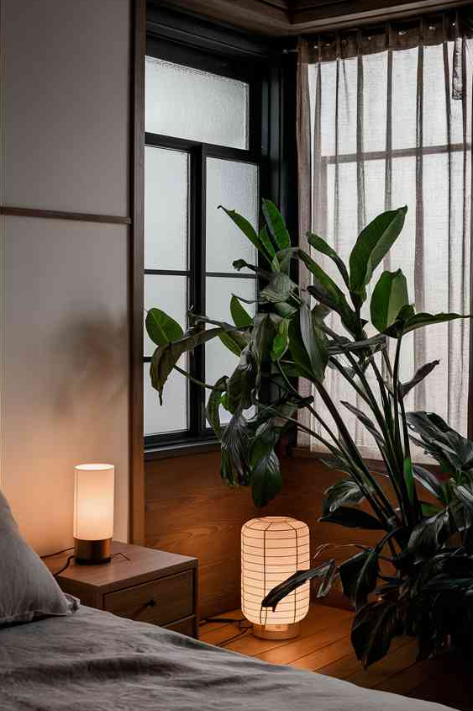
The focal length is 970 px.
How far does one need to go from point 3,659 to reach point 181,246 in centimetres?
208

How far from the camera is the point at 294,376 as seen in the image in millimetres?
3607

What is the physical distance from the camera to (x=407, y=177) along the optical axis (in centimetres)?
374

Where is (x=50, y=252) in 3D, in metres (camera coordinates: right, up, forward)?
(-0.60, 0.33, 3.13)

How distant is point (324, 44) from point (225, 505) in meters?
1.95

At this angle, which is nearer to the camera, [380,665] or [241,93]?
[380,665]

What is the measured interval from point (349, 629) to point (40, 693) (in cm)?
211

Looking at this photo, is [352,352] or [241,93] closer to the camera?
[352,352]

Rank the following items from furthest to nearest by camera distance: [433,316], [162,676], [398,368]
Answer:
[398,368] > [433,316] > [162,676]

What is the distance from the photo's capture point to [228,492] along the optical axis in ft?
13.1

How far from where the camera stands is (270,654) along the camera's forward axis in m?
3.54

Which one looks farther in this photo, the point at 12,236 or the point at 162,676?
the point at 12,236

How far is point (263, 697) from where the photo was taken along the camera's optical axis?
1914 millimetres

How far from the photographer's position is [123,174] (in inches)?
132

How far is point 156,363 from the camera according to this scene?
319 centimetres

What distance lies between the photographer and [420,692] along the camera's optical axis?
2959 mm

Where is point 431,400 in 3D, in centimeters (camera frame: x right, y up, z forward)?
(75, -17, 371)

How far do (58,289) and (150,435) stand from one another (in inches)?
32.7

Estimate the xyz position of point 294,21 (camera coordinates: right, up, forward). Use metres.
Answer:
(0.24, 1.39, 4.00)

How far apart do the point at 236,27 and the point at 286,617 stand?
2.38m

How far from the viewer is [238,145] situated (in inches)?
162

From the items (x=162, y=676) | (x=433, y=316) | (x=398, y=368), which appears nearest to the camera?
(x=162, y=676)

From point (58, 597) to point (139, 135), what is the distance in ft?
5.50
